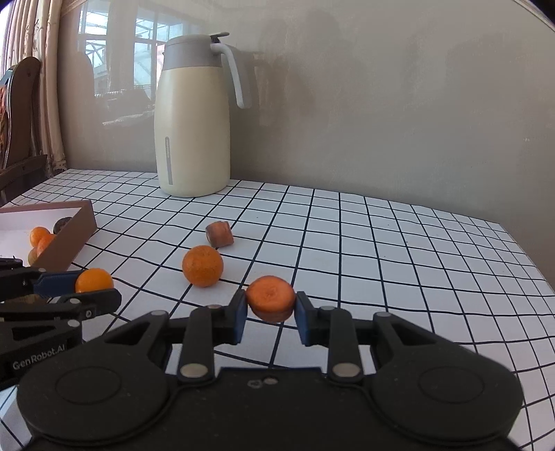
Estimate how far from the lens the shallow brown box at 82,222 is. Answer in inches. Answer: 11 inches, roughly.
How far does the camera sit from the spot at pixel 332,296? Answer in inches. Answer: That's 9 inches.
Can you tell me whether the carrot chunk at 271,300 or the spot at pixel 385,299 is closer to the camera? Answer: That would be the carrot chunk at 271,300.
